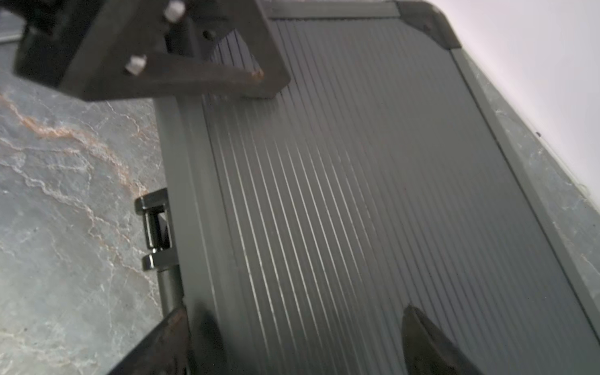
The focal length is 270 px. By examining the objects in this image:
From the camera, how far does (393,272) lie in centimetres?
12.8

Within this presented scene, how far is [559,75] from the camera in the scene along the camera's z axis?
0.316 metres

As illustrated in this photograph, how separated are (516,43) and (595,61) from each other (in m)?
0.075

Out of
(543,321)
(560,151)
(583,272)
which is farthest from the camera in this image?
(560,151)

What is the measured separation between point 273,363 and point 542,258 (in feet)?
0.556

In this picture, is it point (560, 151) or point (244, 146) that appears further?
point (560, 151)

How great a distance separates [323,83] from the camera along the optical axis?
0.149 m

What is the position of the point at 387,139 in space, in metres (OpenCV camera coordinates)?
(0.049, -0.026, 0.154)

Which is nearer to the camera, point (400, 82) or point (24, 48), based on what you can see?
point (24, 48)

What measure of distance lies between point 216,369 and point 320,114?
112mm

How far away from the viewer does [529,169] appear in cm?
31.1

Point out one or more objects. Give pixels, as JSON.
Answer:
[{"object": "black handle bracket", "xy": [155, 226]}]

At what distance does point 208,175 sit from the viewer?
0.107 metres

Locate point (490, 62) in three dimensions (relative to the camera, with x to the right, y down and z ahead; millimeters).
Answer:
(242, -149, 344)

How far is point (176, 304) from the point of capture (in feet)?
0.459

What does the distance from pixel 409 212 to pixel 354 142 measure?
0.044m

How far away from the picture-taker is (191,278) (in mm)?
96

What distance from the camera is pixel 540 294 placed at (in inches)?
6.23
